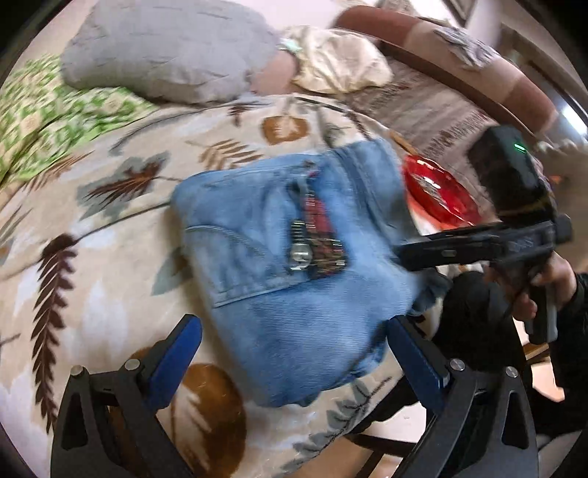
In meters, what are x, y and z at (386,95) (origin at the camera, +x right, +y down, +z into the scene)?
(0.293, -0.493, 0.537)

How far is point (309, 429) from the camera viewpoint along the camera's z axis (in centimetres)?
11.8

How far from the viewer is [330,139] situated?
14.88 inches

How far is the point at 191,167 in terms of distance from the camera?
241 millimetres

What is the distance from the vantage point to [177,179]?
8.72 inches

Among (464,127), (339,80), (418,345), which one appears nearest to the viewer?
(418,345)

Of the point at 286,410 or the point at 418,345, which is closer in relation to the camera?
the point at 418,345

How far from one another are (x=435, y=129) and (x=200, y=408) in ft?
2.267

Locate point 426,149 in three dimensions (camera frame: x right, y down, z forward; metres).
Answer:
(0.339, -0.259, 0.454)

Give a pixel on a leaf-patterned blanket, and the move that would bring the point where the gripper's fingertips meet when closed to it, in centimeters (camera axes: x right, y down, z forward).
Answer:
(110, 228), offset (-17.1, -5.7, 3.0)

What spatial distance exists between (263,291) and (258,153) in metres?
0.242

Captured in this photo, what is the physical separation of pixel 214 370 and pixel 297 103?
586 millimetres

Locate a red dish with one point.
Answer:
(437, 195)

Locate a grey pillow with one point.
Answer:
(165, 55)

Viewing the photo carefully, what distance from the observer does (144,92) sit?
0.307 metres

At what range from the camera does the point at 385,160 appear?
0.562ft

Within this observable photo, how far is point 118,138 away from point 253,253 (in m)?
0.345

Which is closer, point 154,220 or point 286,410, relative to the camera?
point 286,410

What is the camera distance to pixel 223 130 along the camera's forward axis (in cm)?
31.5

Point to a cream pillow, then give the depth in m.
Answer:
(338, 63), 0.542 m

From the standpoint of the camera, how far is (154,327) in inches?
5.05
